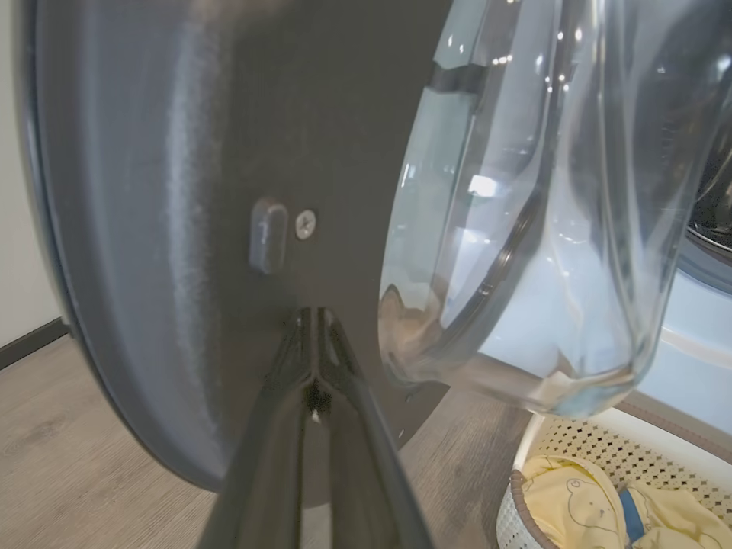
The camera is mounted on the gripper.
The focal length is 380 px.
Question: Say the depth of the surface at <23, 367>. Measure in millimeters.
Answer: 687 millimeters

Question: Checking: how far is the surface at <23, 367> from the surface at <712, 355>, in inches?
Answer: 44.5 inches

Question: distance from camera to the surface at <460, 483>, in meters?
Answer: 0.561 meters

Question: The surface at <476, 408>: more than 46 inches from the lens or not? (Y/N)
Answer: N

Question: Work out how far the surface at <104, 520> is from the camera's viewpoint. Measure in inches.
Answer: 19.1 inches

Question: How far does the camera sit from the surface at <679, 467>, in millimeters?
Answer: 489 millimeters

